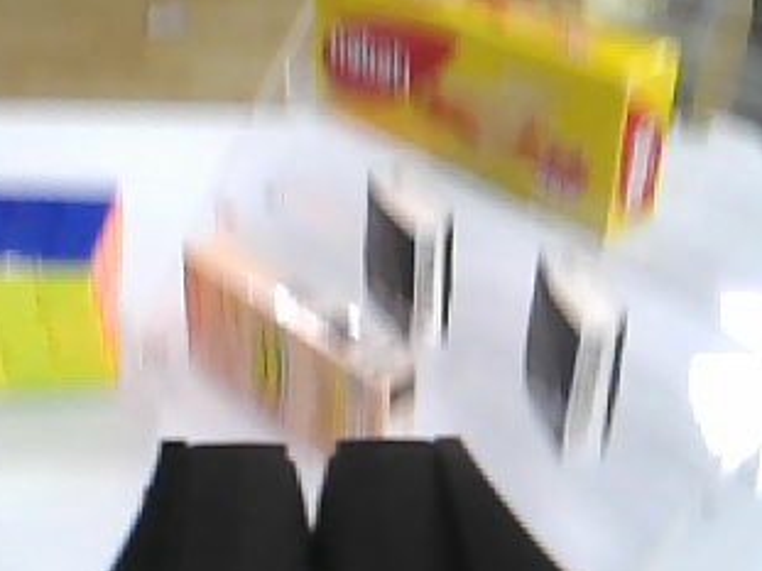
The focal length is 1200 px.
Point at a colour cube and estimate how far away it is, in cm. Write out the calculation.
Pixel: (28, 263)
Opposite edges: (23, 193), (27, 387)
Apparent size = sqrt((27 - 23)^2 + (387 - 193)^2) = 194 px
True size: about 10.7 cm
Depth = focal length * true size / apparent size = 1200 * 10.7 / 194 = 66.2 cm
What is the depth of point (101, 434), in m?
0.642
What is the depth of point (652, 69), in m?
0.504
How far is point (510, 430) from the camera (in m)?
0.647
